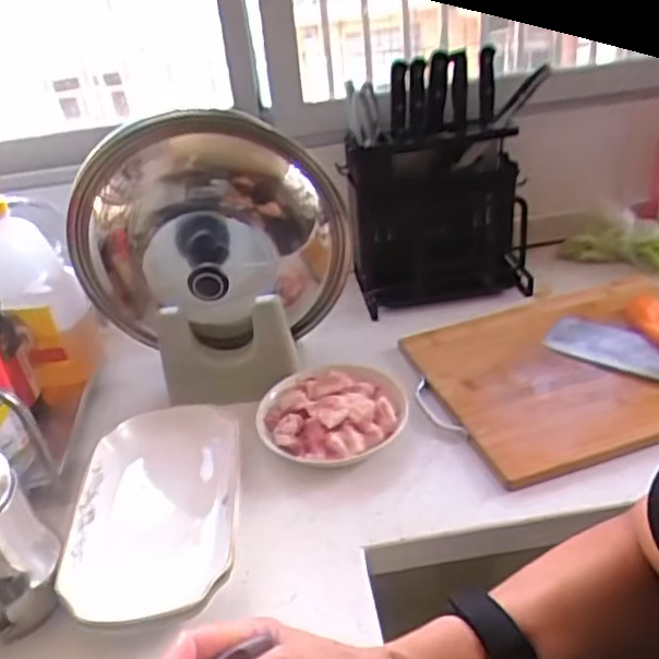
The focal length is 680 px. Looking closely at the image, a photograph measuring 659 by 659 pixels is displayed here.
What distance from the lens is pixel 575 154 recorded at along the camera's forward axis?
1009 millimetres

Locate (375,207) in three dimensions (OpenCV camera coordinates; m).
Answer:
(0.066, -0.174, 0.978)

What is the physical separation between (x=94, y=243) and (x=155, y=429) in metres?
0.265

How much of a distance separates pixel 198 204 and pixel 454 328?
38.4 cm

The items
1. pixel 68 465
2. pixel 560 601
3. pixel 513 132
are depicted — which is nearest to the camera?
pixel 560 601

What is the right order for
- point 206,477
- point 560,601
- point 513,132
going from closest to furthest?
point 560,601, point 206,477, point 513,132

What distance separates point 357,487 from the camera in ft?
2.439

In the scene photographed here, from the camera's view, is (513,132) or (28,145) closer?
(513,132)

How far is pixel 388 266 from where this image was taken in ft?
3.439

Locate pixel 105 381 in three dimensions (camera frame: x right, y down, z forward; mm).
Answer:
(-303, 70, 926)

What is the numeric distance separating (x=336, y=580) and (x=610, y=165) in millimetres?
758

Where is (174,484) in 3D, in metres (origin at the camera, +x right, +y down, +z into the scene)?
(-0.173, 0.173, 0.763)

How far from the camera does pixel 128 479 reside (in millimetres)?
757

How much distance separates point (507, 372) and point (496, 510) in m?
0.214

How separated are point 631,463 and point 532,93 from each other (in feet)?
1.619

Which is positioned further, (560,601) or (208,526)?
(208,526)

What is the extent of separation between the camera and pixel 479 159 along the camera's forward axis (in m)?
0.960

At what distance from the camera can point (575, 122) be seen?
3.200 feet

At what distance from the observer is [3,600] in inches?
24.01

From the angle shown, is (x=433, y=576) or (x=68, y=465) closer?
(x=433, y=576)

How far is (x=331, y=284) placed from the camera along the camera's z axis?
885 millimetres

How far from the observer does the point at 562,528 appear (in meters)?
0.701

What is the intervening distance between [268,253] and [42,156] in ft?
1.645
